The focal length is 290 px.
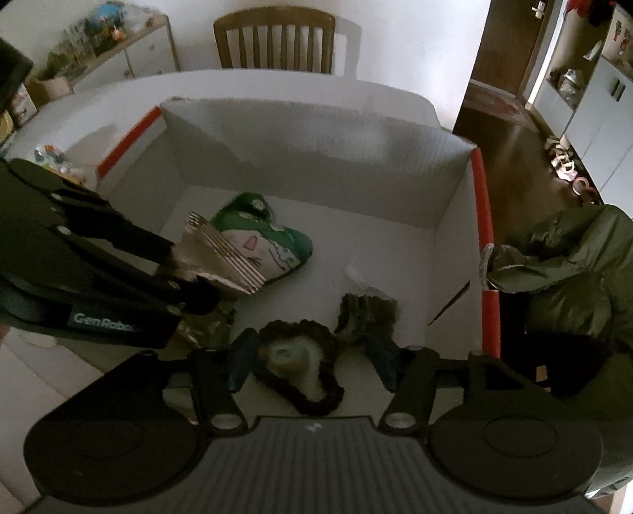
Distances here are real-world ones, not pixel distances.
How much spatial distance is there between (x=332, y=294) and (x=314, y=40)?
39.94 inches

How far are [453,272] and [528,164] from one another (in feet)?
6.561

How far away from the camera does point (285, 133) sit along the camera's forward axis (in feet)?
0.737

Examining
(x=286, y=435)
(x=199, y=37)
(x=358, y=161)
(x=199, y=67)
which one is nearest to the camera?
(x=286, y=435)

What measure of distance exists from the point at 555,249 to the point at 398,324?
464 mm

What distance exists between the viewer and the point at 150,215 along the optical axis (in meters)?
0.254

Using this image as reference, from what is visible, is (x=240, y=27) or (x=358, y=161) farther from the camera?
(x=240, y=27)

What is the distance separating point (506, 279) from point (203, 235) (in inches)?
23.64

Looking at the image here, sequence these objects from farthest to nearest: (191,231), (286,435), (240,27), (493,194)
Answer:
(493,194) → (240,27) → (191,231) → (286,435)

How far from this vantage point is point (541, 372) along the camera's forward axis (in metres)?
0.491

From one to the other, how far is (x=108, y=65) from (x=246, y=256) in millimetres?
1046

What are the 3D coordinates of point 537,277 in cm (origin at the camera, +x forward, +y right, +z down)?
(45.9, 44.1, 2.6)

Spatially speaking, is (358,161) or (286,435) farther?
(358,161)

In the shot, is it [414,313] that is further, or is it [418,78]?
[418,78]

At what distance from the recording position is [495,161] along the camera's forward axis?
1497 mm

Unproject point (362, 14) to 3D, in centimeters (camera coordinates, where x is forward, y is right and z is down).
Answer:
(78.4, 17.9, -91.6)

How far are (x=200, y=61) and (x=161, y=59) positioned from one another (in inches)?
7.46

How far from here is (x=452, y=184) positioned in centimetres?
21.8

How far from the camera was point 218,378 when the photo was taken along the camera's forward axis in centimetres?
7.4

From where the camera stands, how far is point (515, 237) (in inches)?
22.59

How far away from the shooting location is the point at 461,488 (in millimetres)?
34

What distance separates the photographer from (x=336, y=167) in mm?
241

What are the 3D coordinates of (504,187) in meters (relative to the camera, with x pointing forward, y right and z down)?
(1.387, 1.085, -0.439)
